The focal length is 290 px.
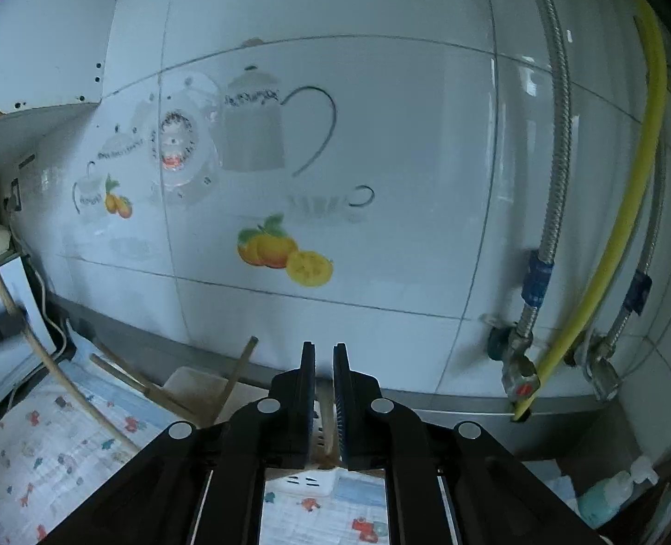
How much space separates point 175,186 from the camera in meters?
0.26

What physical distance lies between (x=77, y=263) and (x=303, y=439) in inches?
21.68

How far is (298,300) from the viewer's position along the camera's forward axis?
288 millimetres

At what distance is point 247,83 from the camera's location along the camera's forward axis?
20.8cm

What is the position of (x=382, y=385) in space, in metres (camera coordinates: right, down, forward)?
(0.056, 0.132, 0.314)

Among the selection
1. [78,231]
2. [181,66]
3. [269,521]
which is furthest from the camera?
[78,231]

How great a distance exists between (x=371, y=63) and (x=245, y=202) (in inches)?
6.75

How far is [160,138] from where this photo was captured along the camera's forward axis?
24.2 centimetres

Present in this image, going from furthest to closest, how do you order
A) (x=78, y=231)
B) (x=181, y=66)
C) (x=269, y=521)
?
(x=78, y=231), (x=269, y=521), (x=181, y=66)

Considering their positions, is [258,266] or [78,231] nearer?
[258,266]

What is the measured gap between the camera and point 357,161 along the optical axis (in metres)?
0.22

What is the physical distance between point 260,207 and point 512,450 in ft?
1.51

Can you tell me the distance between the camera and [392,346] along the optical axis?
0.947 feet

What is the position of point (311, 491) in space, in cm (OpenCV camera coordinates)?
(-2.4, 25.4, 25.9)

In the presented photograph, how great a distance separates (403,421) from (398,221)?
18.8 centimetres

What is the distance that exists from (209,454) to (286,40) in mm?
283

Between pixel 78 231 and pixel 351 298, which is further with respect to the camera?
pixel 78 231

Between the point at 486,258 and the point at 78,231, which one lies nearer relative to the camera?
the point at 486,258

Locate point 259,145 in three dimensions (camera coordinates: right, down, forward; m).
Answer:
(-0.067, -0.114, 0.232)

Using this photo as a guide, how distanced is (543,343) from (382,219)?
0.23m

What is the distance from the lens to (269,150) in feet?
0.76

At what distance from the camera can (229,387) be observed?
0.25 metres

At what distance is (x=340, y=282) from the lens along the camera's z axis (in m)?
0.27
